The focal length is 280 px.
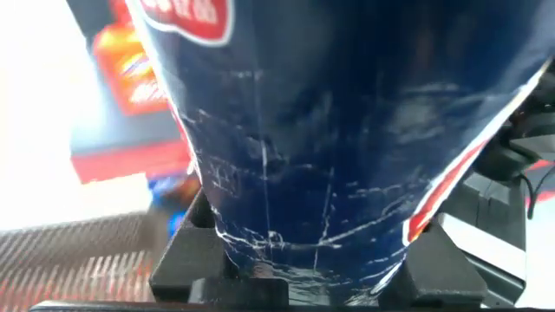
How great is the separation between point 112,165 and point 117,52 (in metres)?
0.139

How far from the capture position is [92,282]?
0.372m

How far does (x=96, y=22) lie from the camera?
0.469 metres

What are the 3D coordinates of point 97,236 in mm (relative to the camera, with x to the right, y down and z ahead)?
(-226, 95, 360)

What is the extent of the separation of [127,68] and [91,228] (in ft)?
0.671

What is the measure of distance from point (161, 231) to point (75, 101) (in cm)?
21.8

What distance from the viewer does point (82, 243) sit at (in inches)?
14.26

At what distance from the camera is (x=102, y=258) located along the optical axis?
384 millimetres

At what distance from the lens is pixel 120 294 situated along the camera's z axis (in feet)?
1.220

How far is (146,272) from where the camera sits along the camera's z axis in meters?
0.385

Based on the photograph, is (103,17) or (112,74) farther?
(103,17)

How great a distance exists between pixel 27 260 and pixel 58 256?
3.2 centimetres

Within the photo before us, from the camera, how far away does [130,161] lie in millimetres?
366

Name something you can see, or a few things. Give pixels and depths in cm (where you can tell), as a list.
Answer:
- red boxes (130,65): 34.9 cm
- chips can (347,130)

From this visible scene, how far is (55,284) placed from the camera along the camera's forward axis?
14.33 inches

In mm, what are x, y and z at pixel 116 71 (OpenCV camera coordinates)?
(-196, -111, 349)
